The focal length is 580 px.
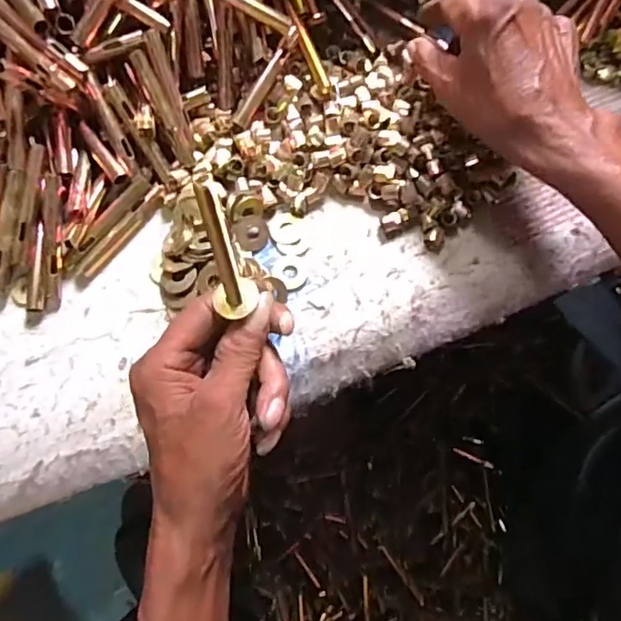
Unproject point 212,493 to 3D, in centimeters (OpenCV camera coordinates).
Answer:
(-4.8, 9.0, 28.8)

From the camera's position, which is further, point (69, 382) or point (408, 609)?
point (408, 609)

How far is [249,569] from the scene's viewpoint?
76.6 cm

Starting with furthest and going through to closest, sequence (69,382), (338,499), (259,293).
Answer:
1. (338,499)
2. (69,382)
3. (259,293)

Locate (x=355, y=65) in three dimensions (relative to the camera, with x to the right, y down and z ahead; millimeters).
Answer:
(35, -190, 443)

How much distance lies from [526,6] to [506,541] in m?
0.671

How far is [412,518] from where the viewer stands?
0.742 metres

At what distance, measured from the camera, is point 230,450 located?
290mm

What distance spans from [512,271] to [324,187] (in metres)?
0.145

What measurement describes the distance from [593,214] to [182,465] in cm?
26.6

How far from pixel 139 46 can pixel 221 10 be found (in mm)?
68

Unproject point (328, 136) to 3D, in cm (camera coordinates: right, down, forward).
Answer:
(1.3, -12.7, 41.8)

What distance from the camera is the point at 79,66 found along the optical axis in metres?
0.386

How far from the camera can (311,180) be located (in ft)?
1.375

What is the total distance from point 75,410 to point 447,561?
0.574m

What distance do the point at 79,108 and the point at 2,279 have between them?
13.3 cm

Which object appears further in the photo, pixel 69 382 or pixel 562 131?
pixel 69 382

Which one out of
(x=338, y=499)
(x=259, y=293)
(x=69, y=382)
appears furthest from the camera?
(x=338, y=499)

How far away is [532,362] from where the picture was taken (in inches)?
32.82

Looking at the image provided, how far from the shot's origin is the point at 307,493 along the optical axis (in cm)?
73.3

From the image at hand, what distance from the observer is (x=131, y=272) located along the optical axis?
416 mm

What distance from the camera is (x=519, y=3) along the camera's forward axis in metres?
0.330

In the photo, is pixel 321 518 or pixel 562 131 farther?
pixel 321 518
